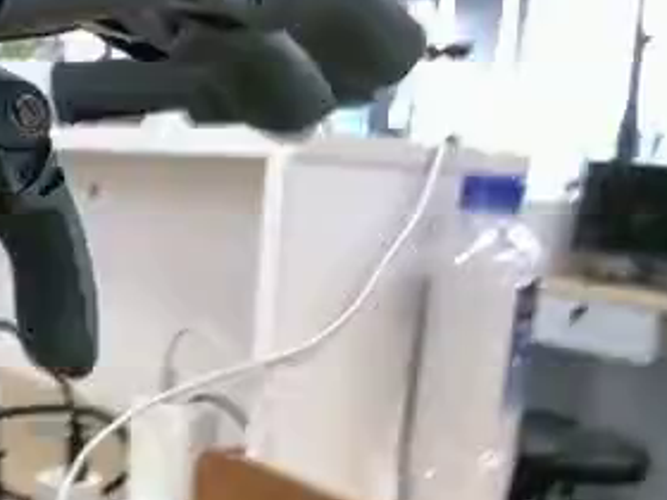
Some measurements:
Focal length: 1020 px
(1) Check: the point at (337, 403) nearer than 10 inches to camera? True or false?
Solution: false
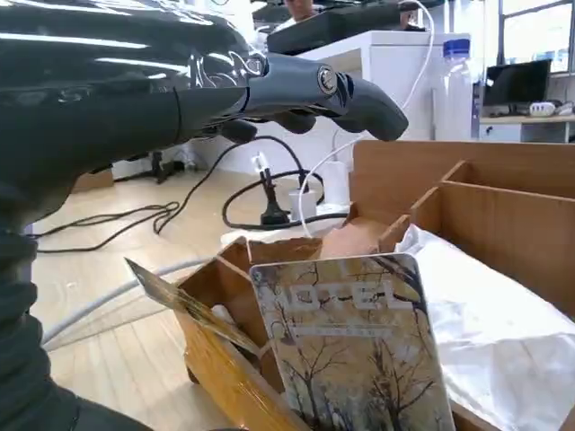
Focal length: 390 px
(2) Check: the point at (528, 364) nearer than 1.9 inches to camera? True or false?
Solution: false
